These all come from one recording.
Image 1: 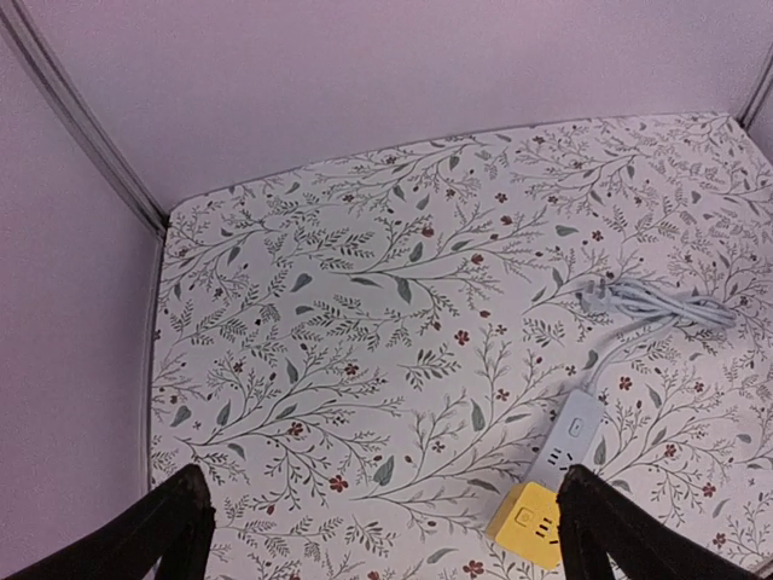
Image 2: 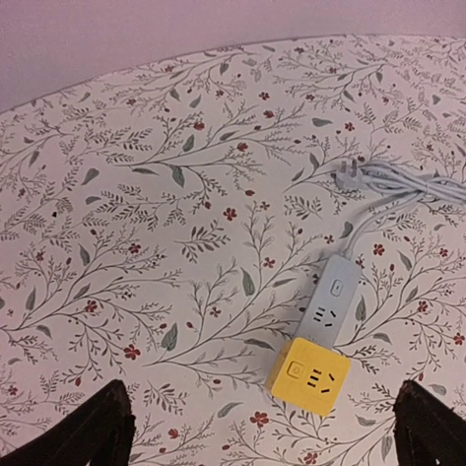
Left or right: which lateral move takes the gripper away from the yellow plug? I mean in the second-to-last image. left
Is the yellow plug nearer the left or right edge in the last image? right
